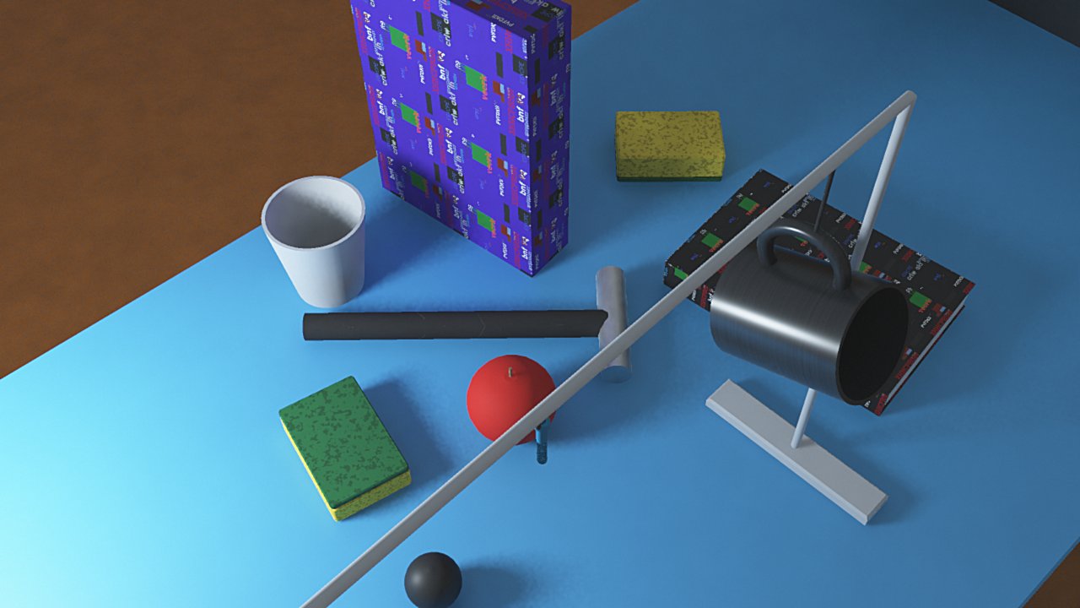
The scene depth at the bolt at 542,442 is 0.494m.
Of the pair the spot at 558,127 and the mug at 811,315, the one farther out is the spot at 558,127.
In this image, the depth of the spot at 875,199 is roughly 0.661m.
Measured from the camera, the sponge at 345,447 is 0.874m away.
